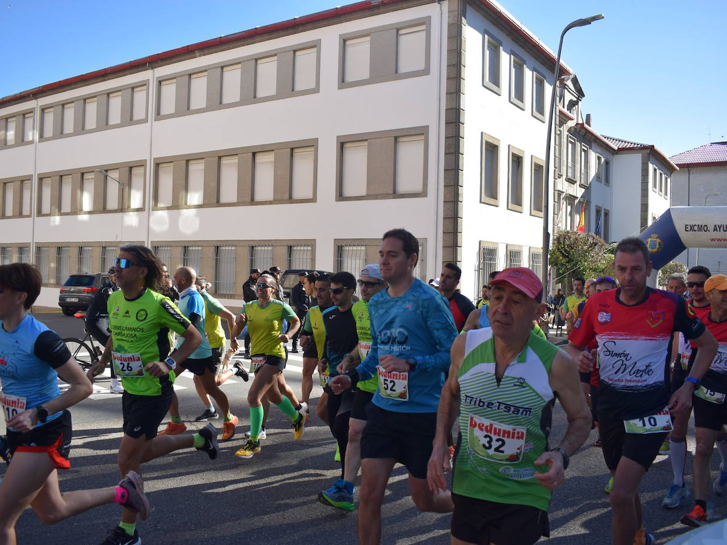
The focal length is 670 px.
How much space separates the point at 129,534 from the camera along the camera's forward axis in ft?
13.8

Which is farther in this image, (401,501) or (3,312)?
(401,501)

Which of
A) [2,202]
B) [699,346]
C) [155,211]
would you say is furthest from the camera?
[2,202]

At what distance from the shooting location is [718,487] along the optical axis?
598cm

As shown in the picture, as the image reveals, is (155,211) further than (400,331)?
Yes

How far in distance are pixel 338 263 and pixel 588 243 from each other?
10.8 metres

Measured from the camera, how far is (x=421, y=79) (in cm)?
2260

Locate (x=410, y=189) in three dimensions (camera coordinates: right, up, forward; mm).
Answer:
(1628, 2879, 23027)

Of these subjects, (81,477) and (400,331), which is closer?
(400,331)

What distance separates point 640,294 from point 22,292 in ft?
12.1

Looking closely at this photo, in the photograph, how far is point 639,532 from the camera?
14.0 feet

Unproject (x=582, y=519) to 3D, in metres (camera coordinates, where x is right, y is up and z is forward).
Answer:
(1.67, -1.89, 5.12)

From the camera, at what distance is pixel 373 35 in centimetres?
2334

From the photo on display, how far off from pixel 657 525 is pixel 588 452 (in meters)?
2.31

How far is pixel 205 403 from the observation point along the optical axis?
8.38 m

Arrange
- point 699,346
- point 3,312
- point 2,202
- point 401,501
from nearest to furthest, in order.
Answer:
point 3,312
point 699,346
point 401,501
point 2,202

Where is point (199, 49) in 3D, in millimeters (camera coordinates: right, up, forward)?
(-6813, 9284, 27650)

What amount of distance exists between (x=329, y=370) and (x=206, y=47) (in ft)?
79.4

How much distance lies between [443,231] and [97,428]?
52.4 ft

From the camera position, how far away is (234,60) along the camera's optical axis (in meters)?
26.7

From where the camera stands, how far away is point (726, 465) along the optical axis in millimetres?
6086

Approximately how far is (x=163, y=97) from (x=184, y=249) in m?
6.81

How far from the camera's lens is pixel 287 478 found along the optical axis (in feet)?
19.7
